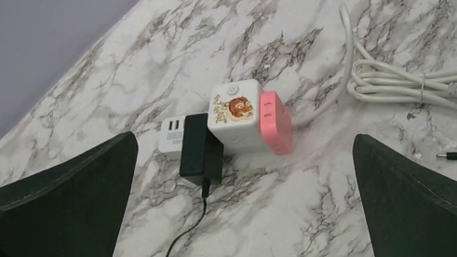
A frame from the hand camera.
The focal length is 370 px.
Q1. how long is the thing, the black adapter plug
Tell me briefly.
A1. It measures roughly 7.8 centimetres.

